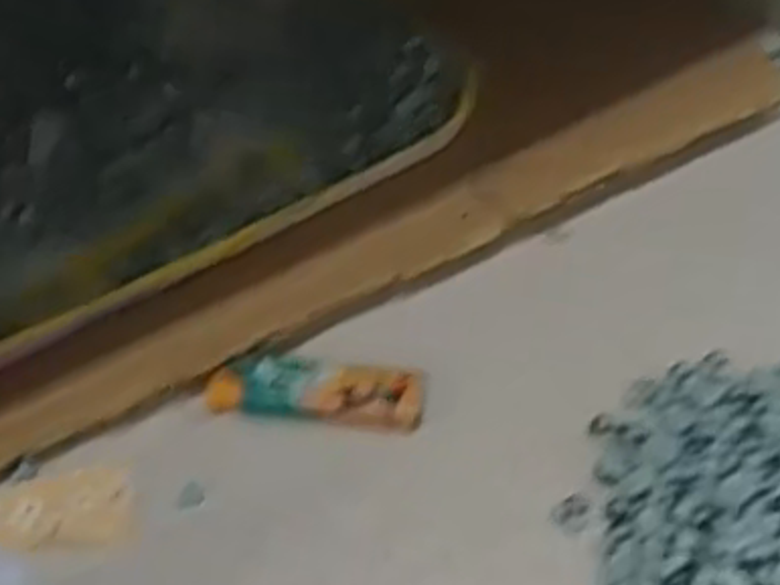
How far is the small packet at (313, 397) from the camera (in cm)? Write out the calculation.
Opposite edges: (206, 379), (424, 403)
True size ≈ 8.1 cm
Size in the image = sqrt((424 - 206)^2 + (403 - 379)^2) = 219 px
Focal length ≈ 1210 px
Depth = focal length * true size / size in the image = 1210 * 8.1 / 219 = 44.8 cm
